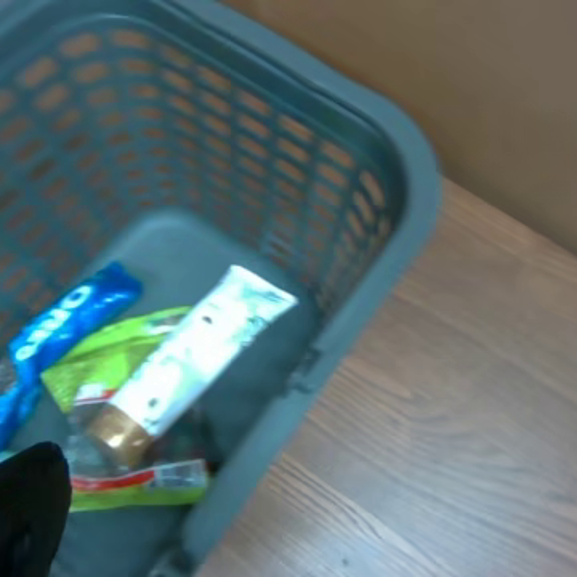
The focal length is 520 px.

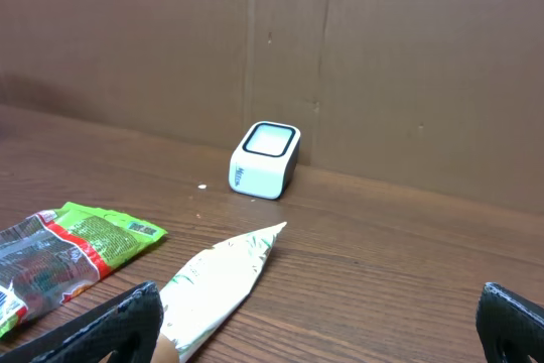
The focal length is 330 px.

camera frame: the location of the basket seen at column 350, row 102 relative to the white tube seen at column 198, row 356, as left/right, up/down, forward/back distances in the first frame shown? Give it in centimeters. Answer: 12.7 centimetres right, 17.1 centimetres up, 12.9 centimetres back
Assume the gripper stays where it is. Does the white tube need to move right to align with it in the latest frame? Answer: Yes
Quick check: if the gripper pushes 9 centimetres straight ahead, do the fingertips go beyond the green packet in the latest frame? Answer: No
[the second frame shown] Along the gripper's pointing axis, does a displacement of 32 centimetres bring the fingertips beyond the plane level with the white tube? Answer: Yes
